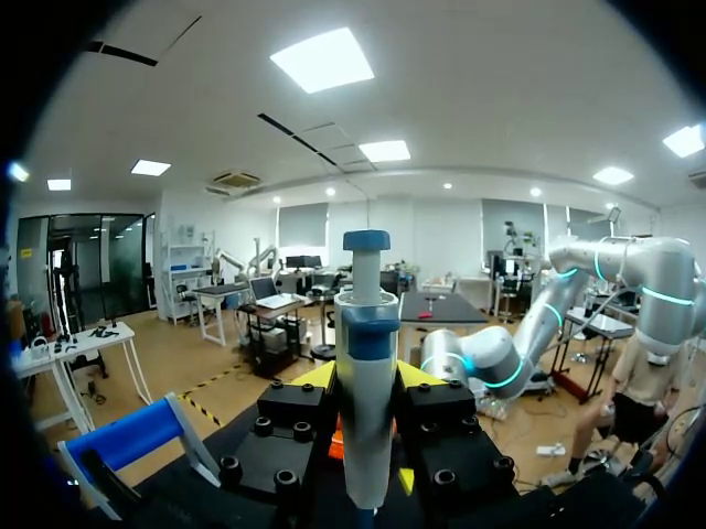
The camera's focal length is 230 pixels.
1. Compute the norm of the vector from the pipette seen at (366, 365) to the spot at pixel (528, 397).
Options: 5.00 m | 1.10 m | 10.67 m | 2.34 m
2.34 m
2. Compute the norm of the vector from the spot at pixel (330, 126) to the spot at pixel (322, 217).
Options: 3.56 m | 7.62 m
3.56 m
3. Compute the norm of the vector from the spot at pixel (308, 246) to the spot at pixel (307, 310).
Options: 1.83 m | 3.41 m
1.83 m
